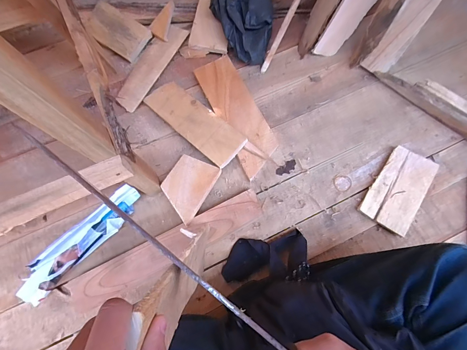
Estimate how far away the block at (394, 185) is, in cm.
57.7
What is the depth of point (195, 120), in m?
0.606
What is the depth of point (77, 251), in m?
0.503
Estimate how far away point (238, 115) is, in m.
0.626
